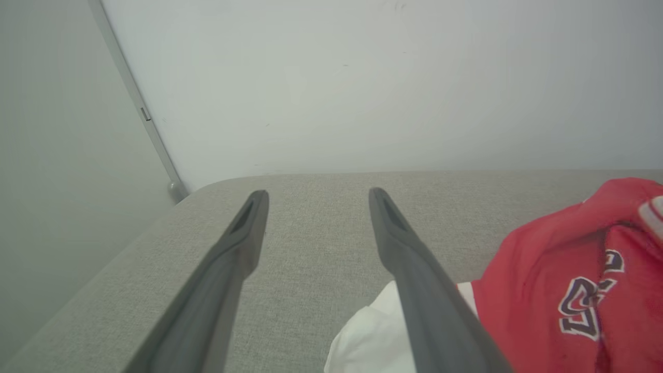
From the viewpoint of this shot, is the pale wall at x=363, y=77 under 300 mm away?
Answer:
no
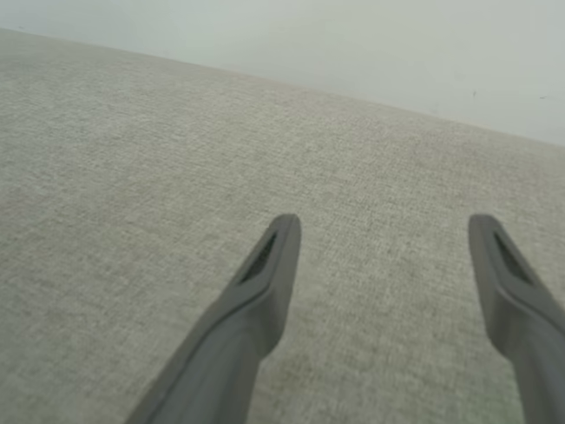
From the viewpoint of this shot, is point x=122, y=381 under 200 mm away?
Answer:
yes
